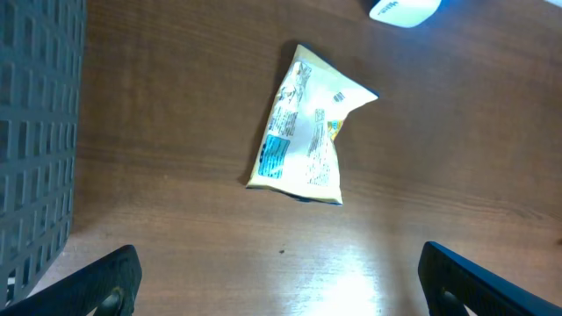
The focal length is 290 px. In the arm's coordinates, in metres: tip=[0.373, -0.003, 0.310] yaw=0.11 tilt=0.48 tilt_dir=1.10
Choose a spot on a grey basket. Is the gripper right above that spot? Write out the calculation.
Grey basket: at (41, 25)
Where the gripper would land: (219, 168)
Offset right in the picture ≈ -0.146 m
Offset up in the picture ≈ 0.129 m
Picture right, in the arm's axes = (cos(yaw), sin(yaw)) = (cos(0.11), sin(0.11)) = (0.994, 0.110)
Picture up, in the arm's axes = (-sin(yaw), cos(yaw)) = (-0.110, 0.994)
Move = offset right * picture right + offset up * picture up = -0.146 * (0.994, 0.110) + 0.129 * (-0.110, 0.994) = (-0.159, 0.112) m
Target = tip + move = (0.373, -0.003) + (-0.159, 0.112) = (0.214, 0.109) m
Length of the move = sqrt((-0.159)^2 + 0.112^2) = 0.194 m
Lined up (within 0.02 m)? 0.194 >= 0.02, so no
